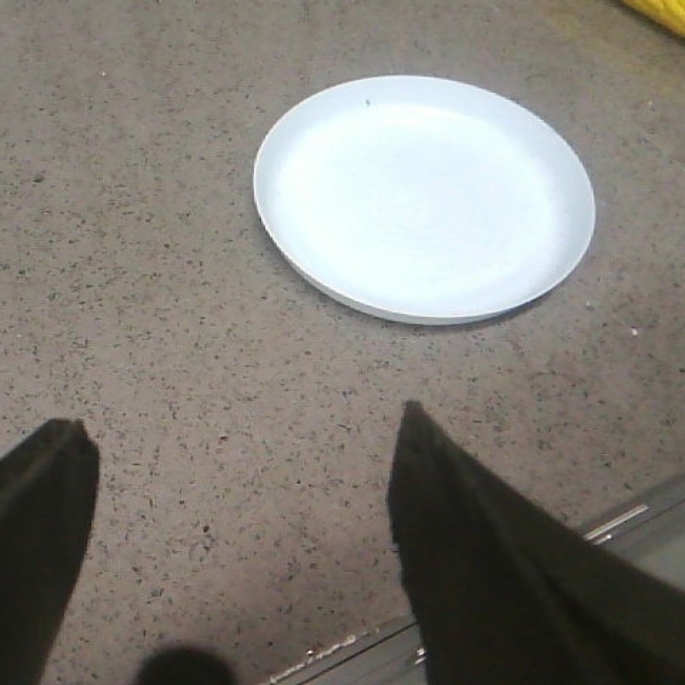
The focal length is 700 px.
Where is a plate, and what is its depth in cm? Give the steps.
Location: (421, 199)
Endpoints: (256, 199), (592, 199)
Size in pixels = 592 - 256 = 336 px
Real size ~ 18.1 cm
Depth = focal length * real size / size in pixels = 700 * 18.1 / 336 = 37.7 cm
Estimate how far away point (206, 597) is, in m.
0.280
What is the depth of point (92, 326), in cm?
35.4
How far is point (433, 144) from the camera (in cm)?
42.5
